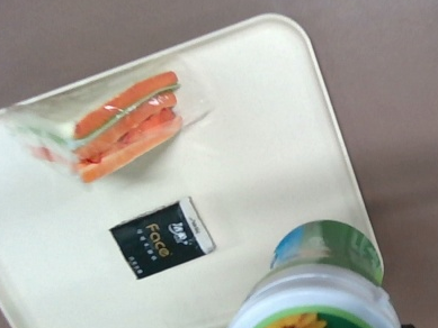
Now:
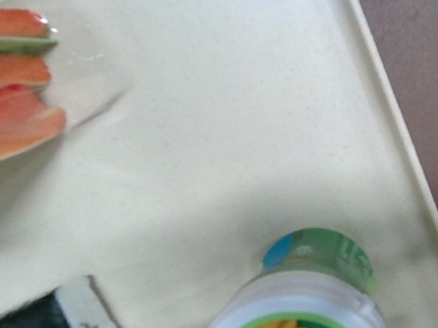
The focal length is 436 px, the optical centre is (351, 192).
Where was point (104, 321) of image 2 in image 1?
[196, 218]
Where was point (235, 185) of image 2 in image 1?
[261, 158]
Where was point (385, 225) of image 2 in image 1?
[332, 182]
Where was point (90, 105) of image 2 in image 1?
[194, 115]
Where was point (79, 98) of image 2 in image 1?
[189, 112]
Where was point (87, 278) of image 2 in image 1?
[188, 197]
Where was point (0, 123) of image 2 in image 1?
[162, 127]
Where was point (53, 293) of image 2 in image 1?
[177, 203]
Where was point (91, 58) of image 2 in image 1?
[196, 94]
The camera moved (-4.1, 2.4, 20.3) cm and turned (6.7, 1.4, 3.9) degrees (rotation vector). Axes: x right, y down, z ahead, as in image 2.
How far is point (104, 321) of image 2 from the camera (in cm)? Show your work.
Match in image 1: (196, 218)
Lens distortion: small
Without the rotation = (196, 218) rotated by (-6.7, -1.4, -3.9) degrees = (185, 281)
Disparity in x = 185 - 104 = 81 px
Pixels from centre = 185 - 351 = -166 px
Depth = (focal length * move right - pixels from centre * move ahead) / disparity = (436 * (-4.1) - (-166) * 20.3) / 81 = (-1787.6 - (-3369.8)) / 81 = 1582.2 / 81 = 19.5 cm
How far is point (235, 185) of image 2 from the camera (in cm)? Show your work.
Match in image 1: (261, 158)
Lens distortion: small
Without the rotation = (261, 158) rotated by (-6.7, -1.4, -3.9) degrees = (250, 216)
Disparity in y = 216 - 185 = 31 px
Pixels from centre = 216 - 192 = 24 px
Depth = (focal length * move down - pixels from centre * move ahead) / disparity = (436 * 2.4 - 24 * 20.3) / 31 = (1046.4 - 487.2) / 31 = 559.2 / 31 = 18.0 cm
